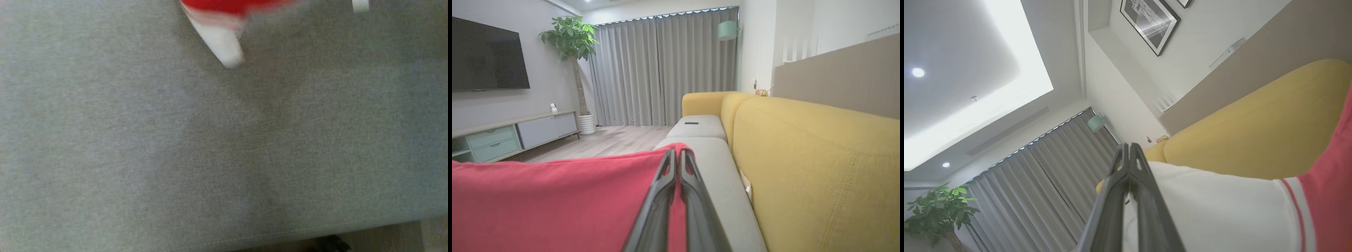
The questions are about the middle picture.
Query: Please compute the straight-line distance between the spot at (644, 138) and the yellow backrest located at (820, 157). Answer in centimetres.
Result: I'd say 259.2 cm.
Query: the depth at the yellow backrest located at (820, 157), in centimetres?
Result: It's roughly 32.7 cm from the lens.
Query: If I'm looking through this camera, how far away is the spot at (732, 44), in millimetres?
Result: The spot at (732, 44) sits about 3105 mm away.
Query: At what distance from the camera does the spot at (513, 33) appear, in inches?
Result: I'd estimate 80.4 in.
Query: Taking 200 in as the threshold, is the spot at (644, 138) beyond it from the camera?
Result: no
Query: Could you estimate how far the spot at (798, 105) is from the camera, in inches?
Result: It's 24.0 in away.
